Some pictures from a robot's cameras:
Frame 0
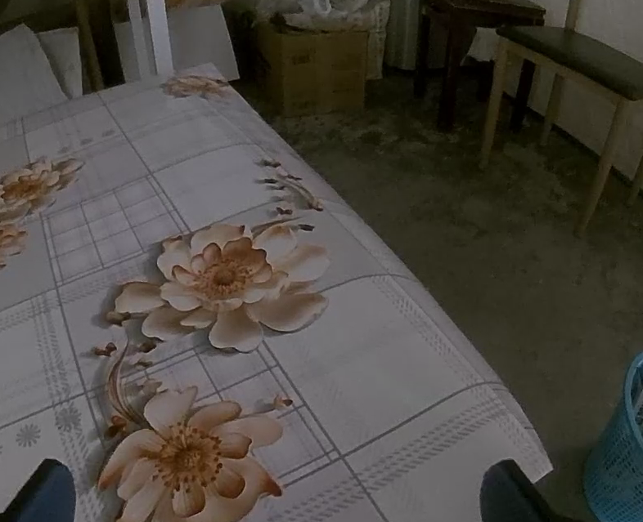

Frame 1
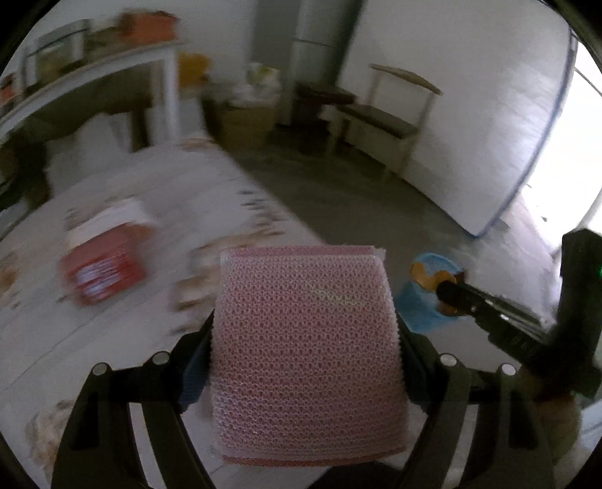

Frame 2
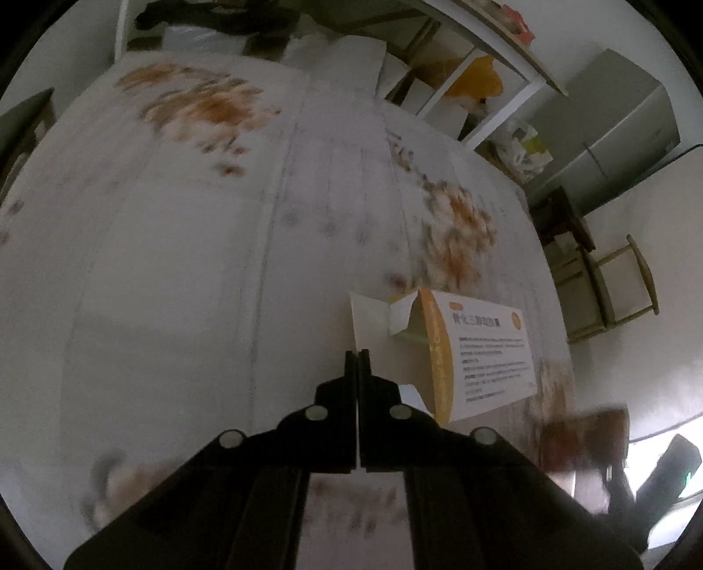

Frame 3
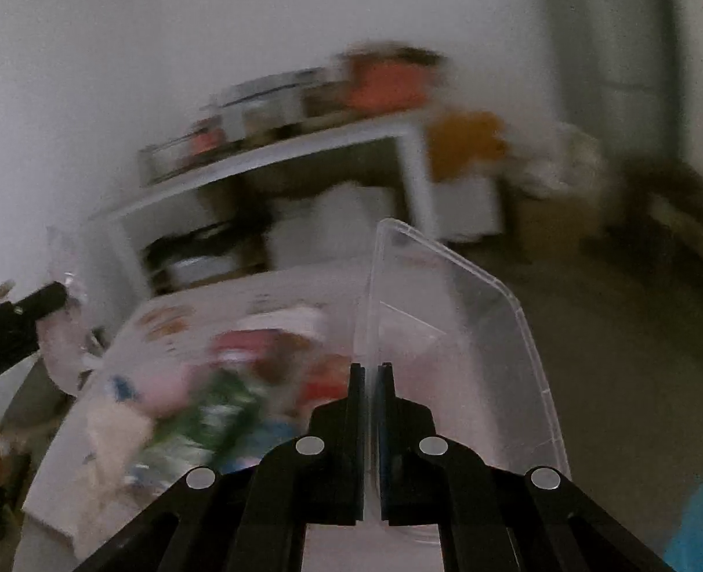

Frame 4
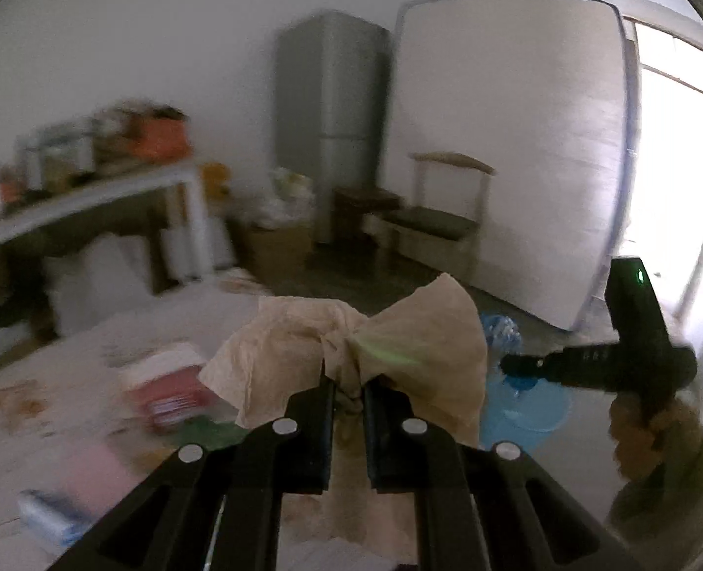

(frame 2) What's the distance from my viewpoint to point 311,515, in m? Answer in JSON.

{"result_m": 0.10}

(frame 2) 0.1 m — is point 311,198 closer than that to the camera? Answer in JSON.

{"result": false}

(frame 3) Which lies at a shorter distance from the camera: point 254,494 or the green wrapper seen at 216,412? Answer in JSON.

{"result": "point 254,494"}

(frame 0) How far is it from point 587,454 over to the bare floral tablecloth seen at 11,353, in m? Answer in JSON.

{"result_m": 0.82}

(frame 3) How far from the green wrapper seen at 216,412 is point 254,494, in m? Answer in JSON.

{"result_m": 0.28}

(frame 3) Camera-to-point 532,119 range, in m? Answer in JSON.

{"result_m": 1.72}

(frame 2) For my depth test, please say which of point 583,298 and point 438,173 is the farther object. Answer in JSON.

{"result": "point 583,298"}

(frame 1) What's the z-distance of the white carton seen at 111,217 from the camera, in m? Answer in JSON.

{"result_m": 0.22}

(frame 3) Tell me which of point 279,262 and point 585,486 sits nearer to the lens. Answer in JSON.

{"result": "point 585,486"}

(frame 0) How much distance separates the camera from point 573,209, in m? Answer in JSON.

{"result_m": 1.23}

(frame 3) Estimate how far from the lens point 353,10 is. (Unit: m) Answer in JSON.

{"result_m": 1.54}

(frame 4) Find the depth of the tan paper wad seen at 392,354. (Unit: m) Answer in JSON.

{"result_m": 0.11}

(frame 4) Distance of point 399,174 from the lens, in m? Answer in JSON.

{"result_m": 1.79}

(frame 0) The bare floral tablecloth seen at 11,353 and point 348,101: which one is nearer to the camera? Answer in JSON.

{"result": "bare floral tablecloth seen at 11,353"}

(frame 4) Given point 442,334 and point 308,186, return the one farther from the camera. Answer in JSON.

{"result": "point 308,186"}

